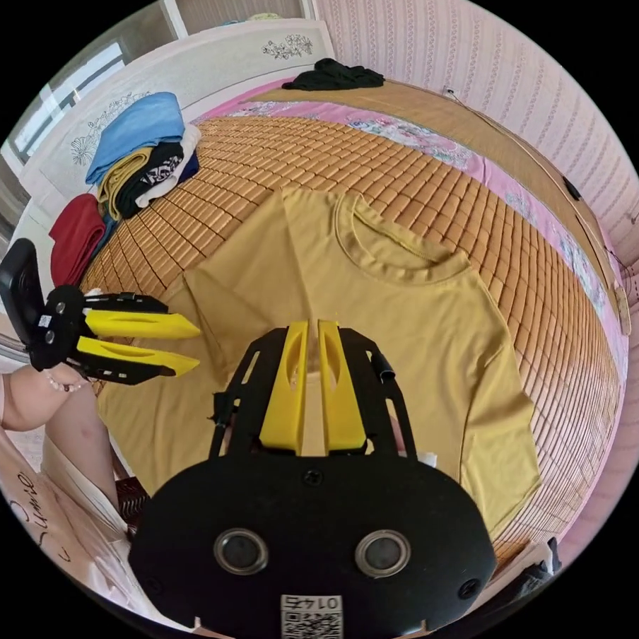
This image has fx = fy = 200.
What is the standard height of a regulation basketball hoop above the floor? A regulation basketball hoop stands 10 feet, or approximately 3.05 metres, above the floor.
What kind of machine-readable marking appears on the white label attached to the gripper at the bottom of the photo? The white label bears a QR code.
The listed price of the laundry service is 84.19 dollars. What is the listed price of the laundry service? The listed price of the laundry service is 84.19 dollars.
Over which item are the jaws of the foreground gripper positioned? The jaws of the foreground gripper are positioned over the yellow shirt.
Distance of pixel (460, 320) from the lens (cm)? 21.8
Verify: pixel (478, 276) has smaller depth from the camera than pixel (442, 425). (yes/no) No
Is the camera closer to the yellow short-sleeve shirt located at (405, 307) than to the bamboo mat located at (398, 166)? (yes/no) Yes
Hey, which is nearer the camera, pixel (370, 164) or pixel (428, 443)? pixel (428, 443)
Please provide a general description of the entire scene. A yellow shirt is spread out on a brown tiled mat that covers a bed, with a stack of folded clothes near the white headboard. Two black grippers with yellow jaws are visible, one in the foreground and another at the left beside a seated person. Pink patterned wallpaper covers the wall in the background.
